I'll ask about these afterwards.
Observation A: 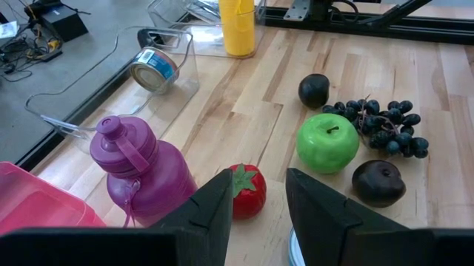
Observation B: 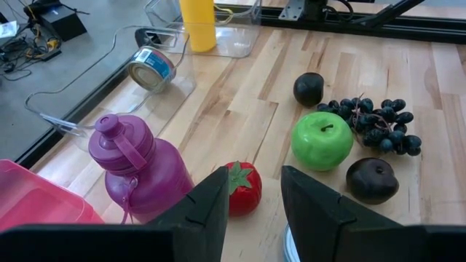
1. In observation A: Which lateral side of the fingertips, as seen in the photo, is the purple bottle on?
left
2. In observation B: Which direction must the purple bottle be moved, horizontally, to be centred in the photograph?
right
